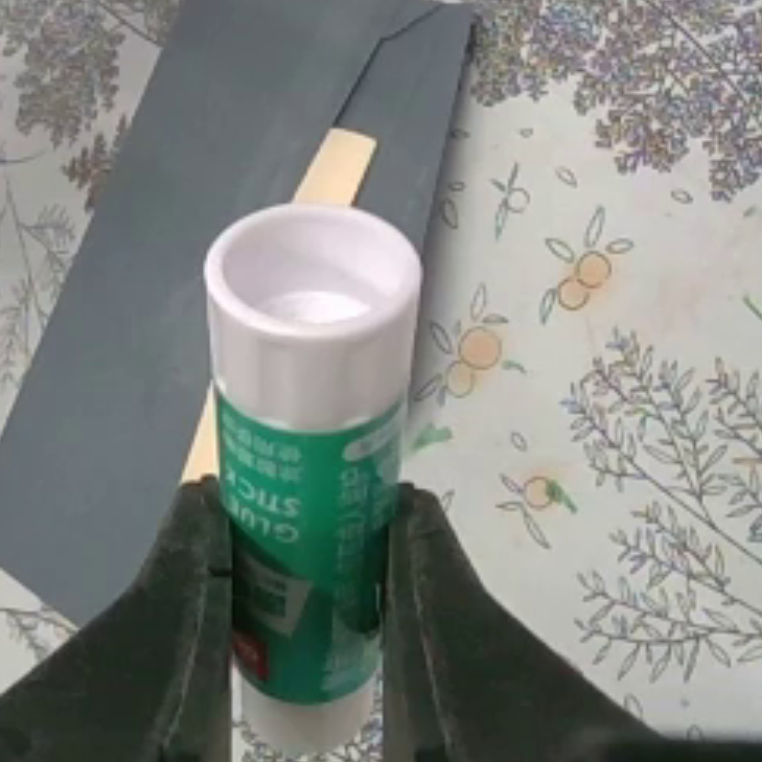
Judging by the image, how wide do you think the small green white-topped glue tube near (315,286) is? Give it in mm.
18
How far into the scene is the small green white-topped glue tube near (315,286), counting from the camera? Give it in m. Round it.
0.12
